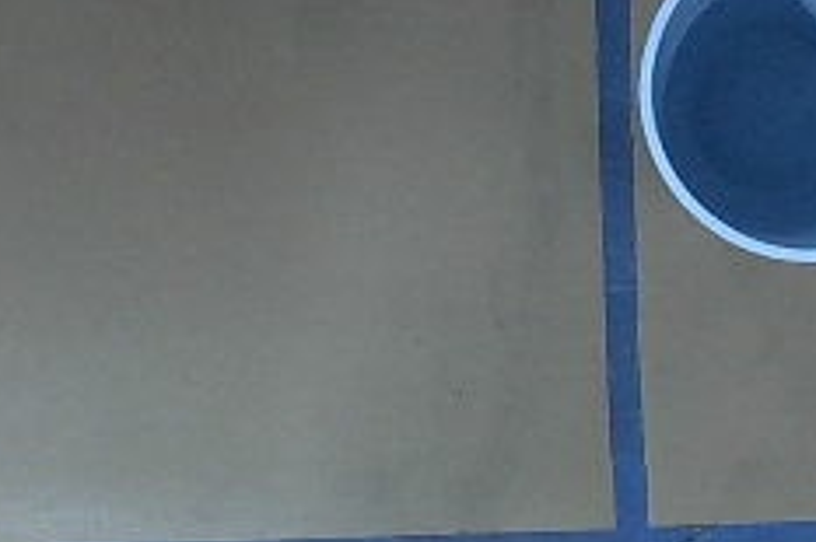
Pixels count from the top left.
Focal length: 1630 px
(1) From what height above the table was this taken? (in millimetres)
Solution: 479 millimetres
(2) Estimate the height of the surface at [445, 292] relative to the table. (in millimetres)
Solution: 0 millimetres
